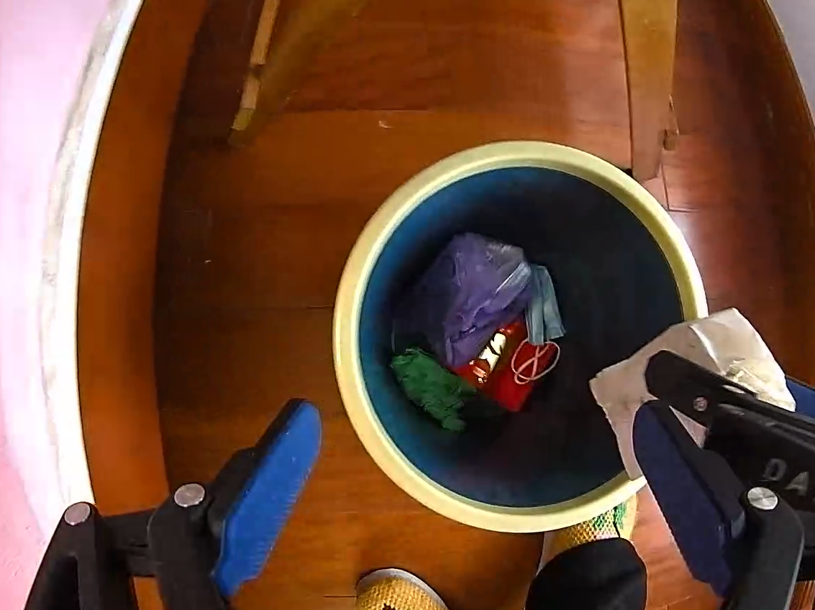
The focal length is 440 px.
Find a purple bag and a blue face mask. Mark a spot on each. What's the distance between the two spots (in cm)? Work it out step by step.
Purple bag: pixel (475, 286), depth ≈ 40.6 cm
Blue face mask: pixel (543, 318), depth ≈ 44.4 cm
Offset in the image plane ≈ 7.7 cm
Depth offset = 44.4 - 40.6 = 3.8 cm
Distance = √(offset in the image plane² + depth offset²) = √(7.7² + 3.8²) = 8.6 cm
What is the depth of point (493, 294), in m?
0.407
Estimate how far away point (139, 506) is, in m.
0.238
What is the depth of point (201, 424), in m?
0.418
